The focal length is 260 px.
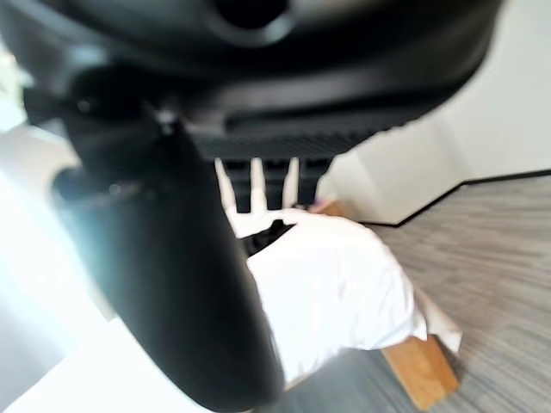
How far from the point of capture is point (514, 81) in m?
1.468

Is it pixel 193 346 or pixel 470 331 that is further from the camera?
pixel 470 331

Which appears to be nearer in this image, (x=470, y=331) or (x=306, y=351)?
(x=306, y=351)

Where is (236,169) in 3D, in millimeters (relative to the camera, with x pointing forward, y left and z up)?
(123, 19, 22)

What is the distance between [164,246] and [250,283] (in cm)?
2.9

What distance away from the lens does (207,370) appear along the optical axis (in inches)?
3.01

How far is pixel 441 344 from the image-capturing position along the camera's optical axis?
77.5 centimetres

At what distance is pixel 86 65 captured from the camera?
4.9cm

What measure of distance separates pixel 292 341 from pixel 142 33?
75.4 cm

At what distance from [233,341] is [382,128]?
71 mm

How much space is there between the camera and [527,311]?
860mm

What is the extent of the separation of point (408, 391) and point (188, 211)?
99.7 centimetres

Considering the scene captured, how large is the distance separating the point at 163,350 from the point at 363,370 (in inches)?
46.33

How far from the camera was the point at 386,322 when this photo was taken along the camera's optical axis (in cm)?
67.3

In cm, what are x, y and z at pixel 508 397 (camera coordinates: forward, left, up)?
(66.7, -61.7, -48.2)

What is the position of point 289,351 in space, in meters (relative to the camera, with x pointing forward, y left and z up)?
(0.695, -0.038, -0.365)

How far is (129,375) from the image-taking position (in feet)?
2.258

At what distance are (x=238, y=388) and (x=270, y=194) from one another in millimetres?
102

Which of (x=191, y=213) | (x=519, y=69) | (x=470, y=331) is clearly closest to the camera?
(x=191, y=213)

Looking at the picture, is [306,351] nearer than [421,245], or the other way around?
[306,351]

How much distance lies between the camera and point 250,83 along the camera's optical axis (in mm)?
52

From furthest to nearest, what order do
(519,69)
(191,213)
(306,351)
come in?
(519,69) → (306,351) → (191,213)

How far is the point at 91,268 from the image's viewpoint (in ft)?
0.196
